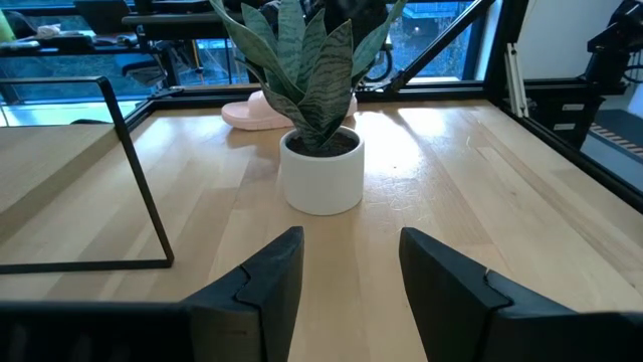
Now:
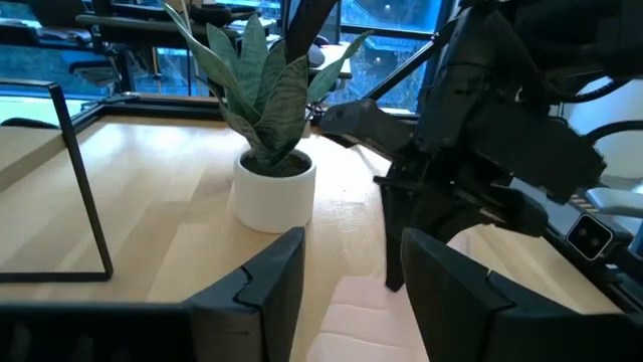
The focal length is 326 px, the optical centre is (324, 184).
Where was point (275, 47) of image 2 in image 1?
[314, 17]
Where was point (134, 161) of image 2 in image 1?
[184, 151]
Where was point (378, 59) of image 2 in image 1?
[417, 29]
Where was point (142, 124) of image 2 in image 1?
[189, 115]
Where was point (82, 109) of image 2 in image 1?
[136, 107]
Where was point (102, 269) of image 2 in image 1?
[164, 257]
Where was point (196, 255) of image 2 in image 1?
[249, 240]
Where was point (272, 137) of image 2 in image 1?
[317, 115]
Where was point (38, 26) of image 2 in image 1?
[92, 34]
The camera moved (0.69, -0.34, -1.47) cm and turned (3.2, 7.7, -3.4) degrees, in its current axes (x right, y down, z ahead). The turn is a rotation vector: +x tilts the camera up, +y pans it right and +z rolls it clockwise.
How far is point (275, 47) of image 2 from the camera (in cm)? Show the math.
Same point in image 1: (314, 17)
Lens distortion: small
Without the rotation = (314, 17) rotated by (-3.2, -7.7, 3.4) degrees = (280, 36)
Shift in y = 36 - 47 = -11 px
Pixels from centre = 36 - 184 = -148 px
Depth = (focal length × move down - pixels from centre × move ahead) / shift = (326 × (-0.34) - (-148) × (-1.47)) / (-11) = (-110.84 - 217.56) / (-11) = -328.4 / (-11) = 29.9 cm
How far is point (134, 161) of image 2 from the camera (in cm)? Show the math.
Same point in image 1: (184, 151)
Lens distortion: small
Without the rotation = (184, 151) rotated by (-3.2, -7.7, 3.4) degrees = (131, 158)
Shift in x = 131 - 134 = -3 px, too small to triangulate
Depth ≈ 50.4 cm
